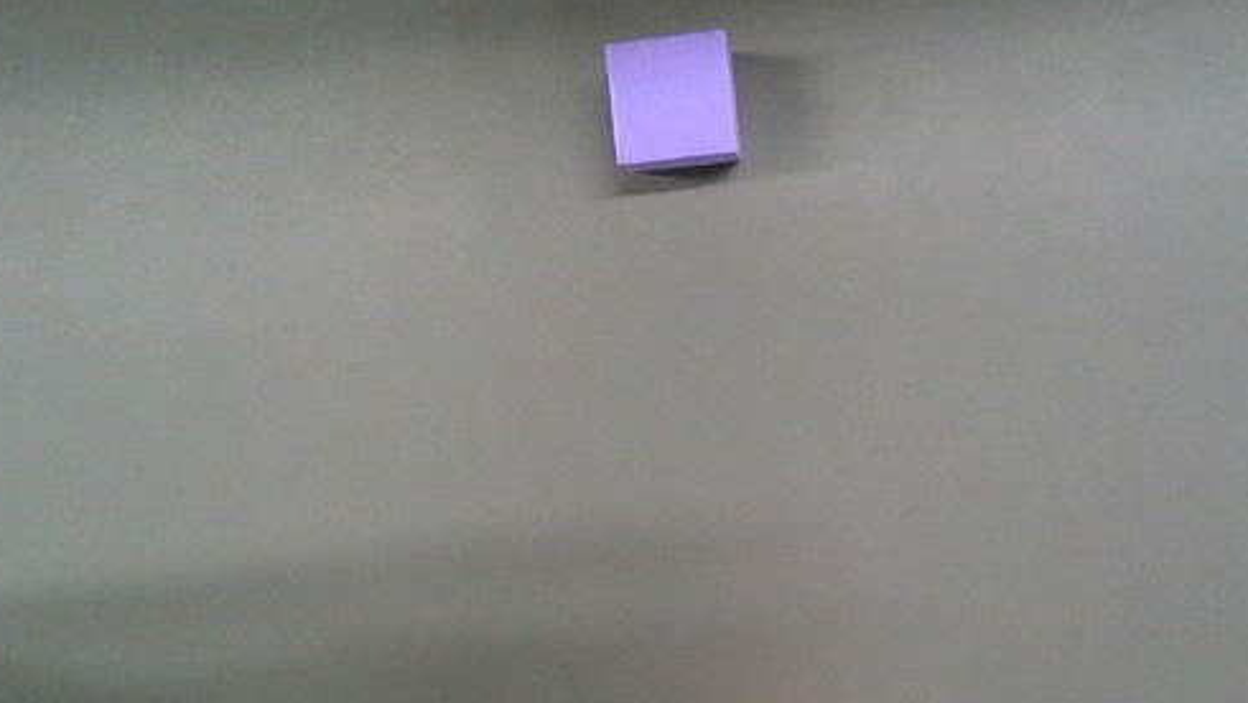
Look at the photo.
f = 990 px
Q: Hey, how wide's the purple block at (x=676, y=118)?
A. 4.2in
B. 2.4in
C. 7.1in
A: B. 2.4in
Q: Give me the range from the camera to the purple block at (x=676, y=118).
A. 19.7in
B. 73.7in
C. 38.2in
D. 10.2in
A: A. 19.7in
